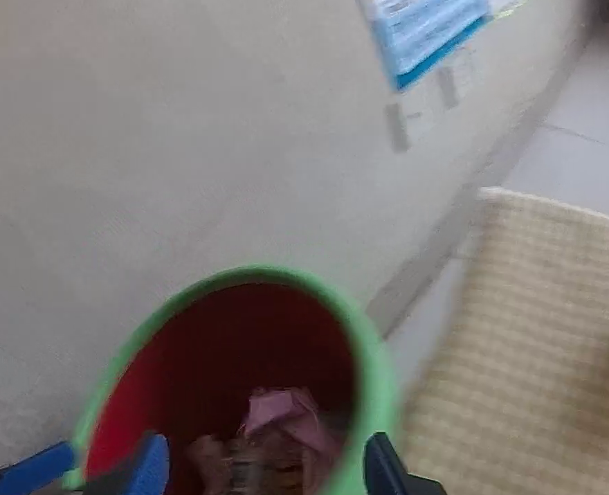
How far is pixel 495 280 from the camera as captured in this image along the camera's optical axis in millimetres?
280

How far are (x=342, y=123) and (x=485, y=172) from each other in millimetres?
511

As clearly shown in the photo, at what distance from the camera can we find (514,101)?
95.3 centimetres

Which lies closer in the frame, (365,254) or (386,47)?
(386,47)

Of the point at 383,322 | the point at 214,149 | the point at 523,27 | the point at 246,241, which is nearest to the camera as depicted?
the point at 214,149

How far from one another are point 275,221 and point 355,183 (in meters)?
0.153

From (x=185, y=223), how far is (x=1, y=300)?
0.207 m

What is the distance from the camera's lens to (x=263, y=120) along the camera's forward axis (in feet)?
1.566

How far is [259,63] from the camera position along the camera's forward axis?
0.449 metres

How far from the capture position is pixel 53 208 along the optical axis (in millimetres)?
340

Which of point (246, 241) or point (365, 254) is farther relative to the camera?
point (365, 254)

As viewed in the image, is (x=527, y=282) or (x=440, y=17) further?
(x=440, y=17)

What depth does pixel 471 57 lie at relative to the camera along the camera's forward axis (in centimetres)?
75.5

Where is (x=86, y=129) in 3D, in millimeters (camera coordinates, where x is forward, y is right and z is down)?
(341, -191, -116)

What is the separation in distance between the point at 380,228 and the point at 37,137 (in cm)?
52.6

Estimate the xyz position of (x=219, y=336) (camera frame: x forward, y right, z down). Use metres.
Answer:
(0.367, -0.076, 0.078)

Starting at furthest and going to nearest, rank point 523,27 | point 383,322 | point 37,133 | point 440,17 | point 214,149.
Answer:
point 523,27 → point 383,322 → point 440,17 → point 214,149 → point 37,133

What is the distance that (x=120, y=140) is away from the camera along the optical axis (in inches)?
14.53

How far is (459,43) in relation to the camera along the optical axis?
2.334 ft

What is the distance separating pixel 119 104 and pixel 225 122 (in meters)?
0.122

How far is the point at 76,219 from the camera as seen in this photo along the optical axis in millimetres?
359

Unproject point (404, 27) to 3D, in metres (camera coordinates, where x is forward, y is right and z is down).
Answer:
(0.594, 0.160, -0.351)

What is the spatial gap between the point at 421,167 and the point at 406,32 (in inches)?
9.50
